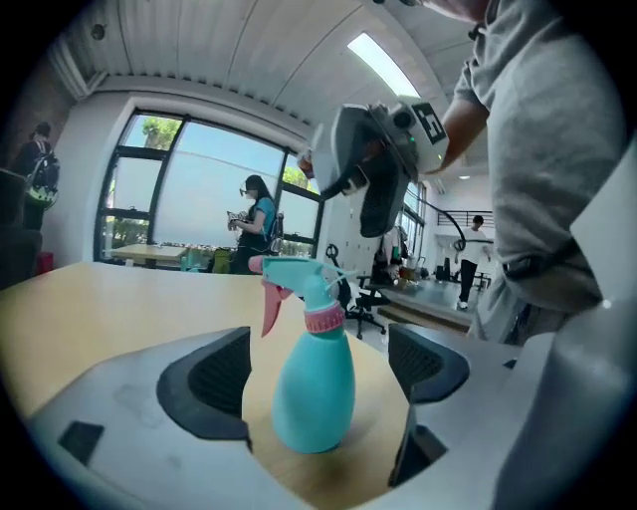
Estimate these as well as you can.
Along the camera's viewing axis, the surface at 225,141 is 1.76 m out.
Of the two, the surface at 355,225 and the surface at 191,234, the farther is the surface at 355,225.
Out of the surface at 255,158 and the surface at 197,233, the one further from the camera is the surface at 255,158.
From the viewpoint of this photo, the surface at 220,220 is 1.95 m away.
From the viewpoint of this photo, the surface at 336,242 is 2.54 m away.
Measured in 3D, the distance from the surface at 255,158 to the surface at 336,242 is 1.97 m.
